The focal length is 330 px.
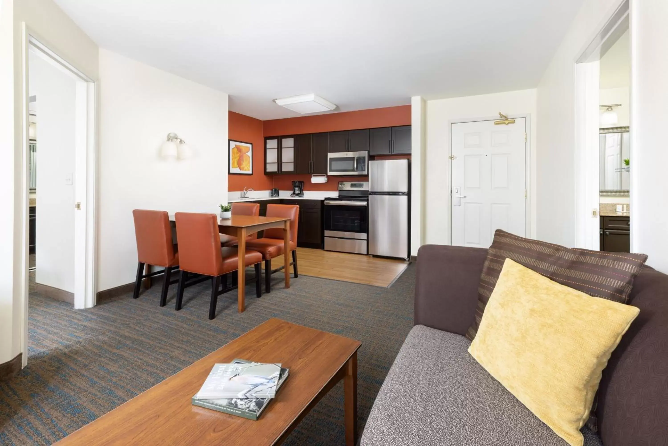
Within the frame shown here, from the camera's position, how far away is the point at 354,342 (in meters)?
1.43

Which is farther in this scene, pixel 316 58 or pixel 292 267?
pixel 292 267

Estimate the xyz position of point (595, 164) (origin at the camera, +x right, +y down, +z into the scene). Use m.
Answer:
(1.99, -0.45, 2.48)

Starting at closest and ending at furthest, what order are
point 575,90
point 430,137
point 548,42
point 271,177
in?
point 575,90
point 548,42
point 430,137
point 271,177

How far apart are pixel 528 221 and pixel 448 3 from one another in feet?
11.0

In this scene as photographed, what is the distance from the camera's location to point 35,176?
20.9 feet

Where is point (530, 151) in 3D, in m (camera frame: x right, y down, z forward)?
(2.77, -1.00, 4.60)

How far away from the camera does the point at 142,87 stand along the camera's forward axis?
11.6 feet

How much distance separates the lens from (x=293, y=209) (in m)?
3.89

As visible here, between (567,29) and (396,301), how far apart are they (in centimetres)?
287

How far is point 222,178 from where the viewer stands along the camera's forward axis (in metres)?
4.66

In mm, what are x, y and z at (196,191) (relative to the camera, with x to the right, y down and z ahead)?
(-1792, -412, 4230)

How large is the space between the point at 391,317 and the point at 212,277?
1.86 meters

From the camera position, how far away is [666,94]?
4.42 ft

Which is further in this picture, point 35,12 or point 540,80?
point 540,80

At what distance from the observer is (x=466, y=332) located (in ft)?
4.80

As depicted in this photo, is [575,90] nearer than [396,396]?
No

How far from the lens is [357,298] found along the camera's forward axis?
3.28 meters

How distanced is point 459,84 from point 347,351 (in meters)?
4.13

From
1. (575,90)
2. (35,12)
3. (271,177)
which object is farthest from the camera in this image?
(271,177)

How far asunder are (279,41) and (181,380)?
295 centimetres

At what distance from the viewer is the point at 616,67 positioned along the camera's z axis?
338cm

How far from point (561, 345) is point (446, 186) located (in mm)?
4454
